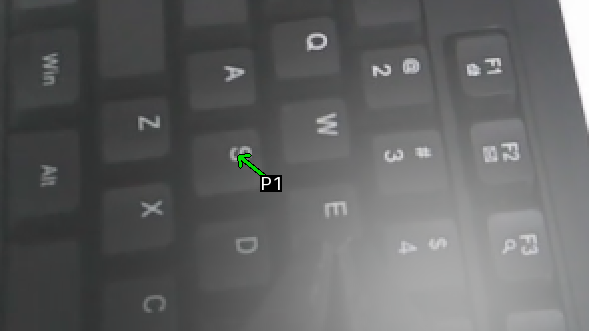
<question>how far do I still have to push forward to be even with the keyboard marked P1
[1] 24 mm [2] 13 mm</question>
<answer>[1] 24 mm</answer>
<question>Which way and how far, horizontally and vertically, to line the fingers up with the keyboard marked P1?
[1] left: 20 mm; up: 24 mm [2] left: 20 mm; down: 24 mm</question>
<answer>[1] left: 20 mm; up: 24 mm</answer>
